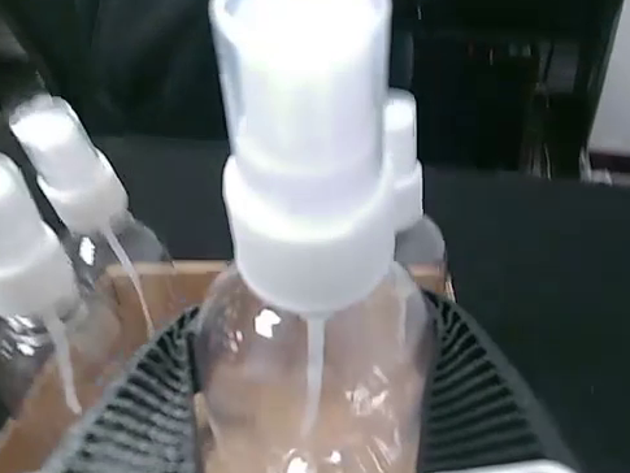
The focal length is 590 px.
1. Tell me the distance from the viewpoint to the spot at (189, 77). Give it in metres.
0.637 m
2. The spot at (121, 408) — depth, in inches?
3.8 in
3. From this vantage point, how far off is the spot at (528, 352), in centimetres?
27.7 cm
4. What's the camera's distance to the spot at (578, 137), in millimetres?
1685 mm
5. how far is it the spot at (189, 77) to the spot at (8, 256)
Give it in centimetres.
51.6 cm
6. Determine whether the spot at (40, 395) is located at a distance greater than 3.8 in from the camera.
Yes
